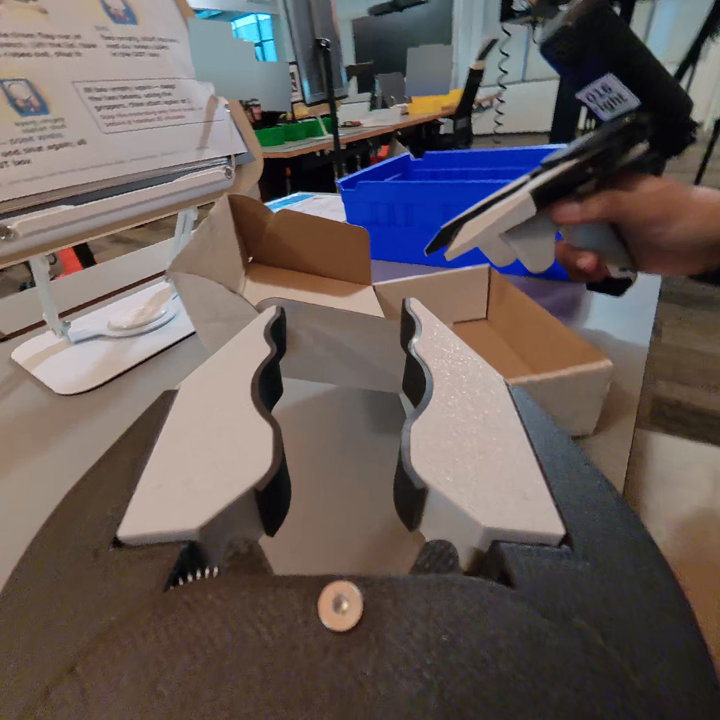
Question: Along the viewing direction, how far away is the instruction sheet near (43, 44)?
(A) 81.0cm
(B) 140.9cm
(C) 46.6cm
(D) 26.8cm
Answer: D

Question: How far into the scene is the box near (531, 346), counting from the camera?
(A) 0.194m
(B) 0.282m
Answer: B

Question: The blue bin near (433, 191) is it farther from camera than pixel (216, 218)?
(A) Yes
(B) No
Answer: A

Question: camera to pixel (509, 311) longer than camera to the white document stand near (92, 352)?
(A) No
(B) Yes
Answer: A

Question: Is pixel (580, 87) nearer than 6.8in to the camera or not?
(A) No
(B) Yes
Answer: A

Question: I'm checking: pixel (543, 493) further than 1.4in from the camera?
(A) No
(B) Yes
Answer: B

